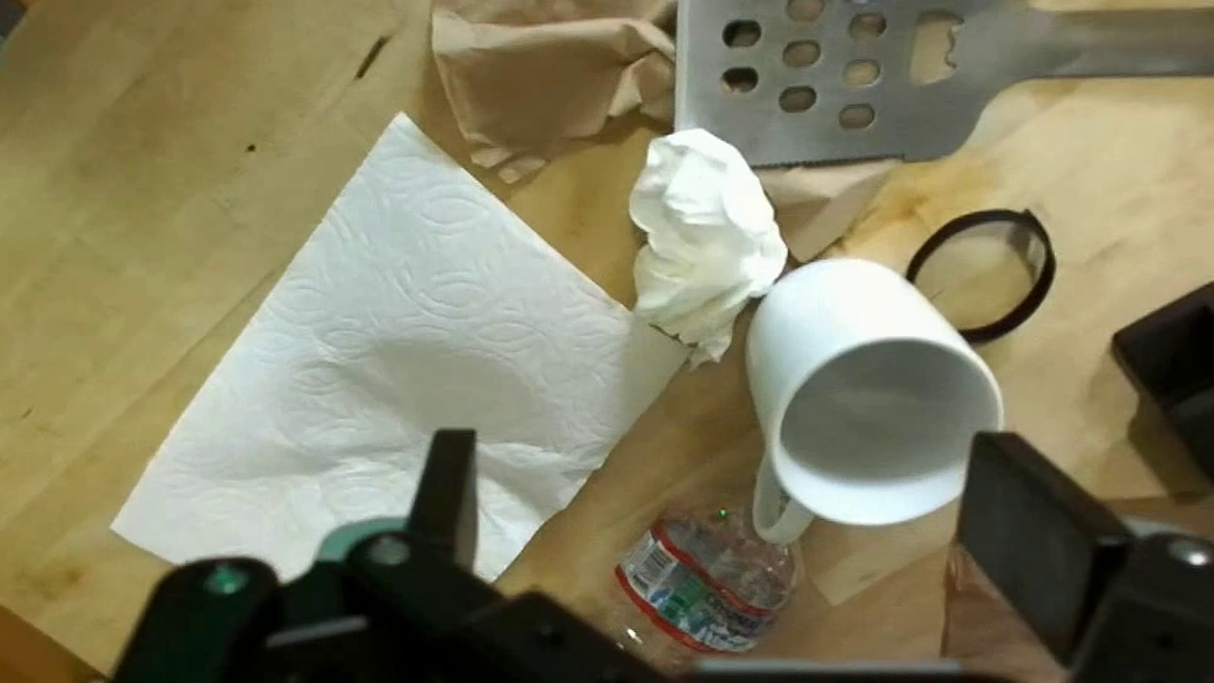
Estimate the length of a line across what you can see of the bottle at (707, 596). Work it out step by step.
Real size: about 7.2 cm
Edges: (637, 542), (759, 637)
Apparent size = sqrt((759 - 637)^2 + (637 - 542)^2) = 155 px
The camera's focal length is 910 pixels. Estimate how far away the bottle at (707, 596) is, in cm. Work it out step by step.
Depth = focal length * real size / apparent size = 910 * 7.2 / 155 = 42.3 cm
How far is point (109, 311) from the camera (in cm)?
42.5
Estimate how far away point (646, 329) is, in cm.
39.5
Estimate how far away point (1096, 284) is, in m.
0.396
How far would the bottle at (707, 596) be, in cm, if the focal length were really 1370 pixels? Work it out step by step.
Depth = focal length * real size / apparent size = 1370 * 7.2 / 155 = 63.6 cm
